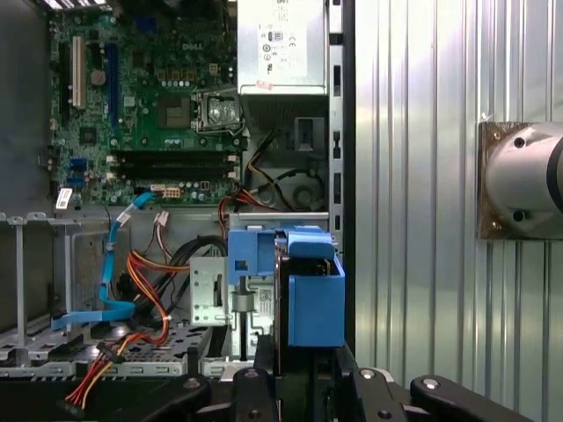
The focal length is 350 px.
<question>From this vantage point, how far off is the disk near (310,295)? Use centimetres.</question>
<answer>11.9</answer>
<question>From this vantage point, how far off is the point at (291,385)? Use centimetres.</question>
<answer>12.6</answer>
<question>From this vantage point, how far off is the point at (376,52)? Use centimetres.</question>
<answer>46.5</answer>
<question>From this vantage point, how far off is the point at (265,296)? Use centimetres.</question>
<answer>30.1</answer>
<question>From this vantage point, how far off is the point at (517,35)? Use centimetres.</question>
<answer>46.9</answer>
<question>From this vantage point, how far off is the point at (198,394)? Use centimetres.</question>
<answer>10.0</answer>
